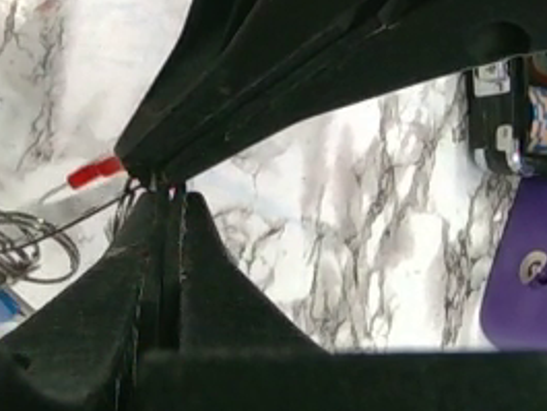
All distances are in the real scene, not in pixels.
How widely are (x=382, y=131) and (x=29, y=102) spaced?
20.6cm

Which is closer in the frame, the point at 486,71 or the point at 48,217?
the point at 48,217

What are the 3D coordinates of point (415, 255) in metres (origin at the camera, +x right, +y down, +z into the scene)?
(0.081, 0.027, 0.480)

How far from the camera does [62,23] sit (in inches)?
14.25

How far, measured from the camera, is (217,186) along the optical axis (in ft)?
1.337

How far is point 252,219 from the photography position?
0.418m

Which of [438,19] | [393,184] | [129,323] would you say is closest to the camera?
[129,323]

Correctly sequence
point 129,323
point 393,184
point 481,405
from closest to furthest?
point 481,405 < point 129,323 < point 393,184

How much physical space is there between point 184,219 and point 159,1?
0.933ft

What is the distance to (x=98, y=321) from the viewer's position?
3.49 inches

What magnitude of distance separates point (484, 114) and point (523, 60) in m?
0.038

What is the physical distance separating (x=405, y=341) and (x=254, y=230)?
0.387 ft

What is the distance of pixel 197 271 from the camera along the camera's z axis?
10.6cm

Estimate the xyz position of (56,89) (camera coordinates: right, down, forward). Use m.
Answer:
(-0.099, -0.053, 0.361)

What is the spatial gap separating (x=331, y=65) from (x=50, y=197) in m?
0.252

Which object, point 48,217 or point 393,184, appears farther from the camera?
point 393,184

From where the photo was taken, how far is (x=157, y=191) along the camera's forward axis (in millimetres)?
159

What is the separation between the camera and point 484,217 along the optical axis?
0.513 metres

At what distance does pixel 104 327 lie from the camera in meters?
0.087

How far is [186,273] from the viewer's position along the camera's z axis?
4.13 inches

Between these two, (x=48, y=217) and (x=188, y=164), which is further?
(x=48, y=217)

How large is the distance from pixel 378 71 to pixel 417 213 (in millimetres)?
358

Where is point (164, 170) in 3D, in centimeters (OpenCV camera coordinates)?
(-2.2, -0.7, 16.0)
